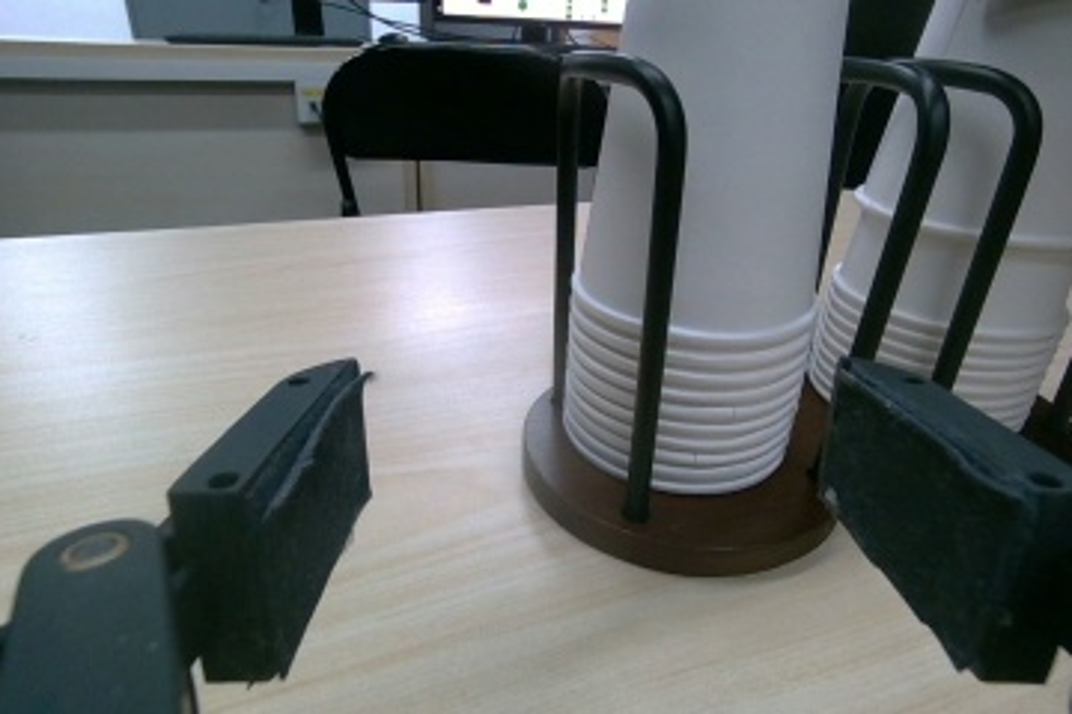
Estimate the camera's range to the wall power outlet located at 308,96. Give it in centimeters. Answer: The camera is 138.5 centimeters from the wall power outlet located at 308,96.
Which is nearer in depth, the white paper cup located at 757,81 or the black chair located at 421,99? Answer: It looks like the white paper cup is nearer.
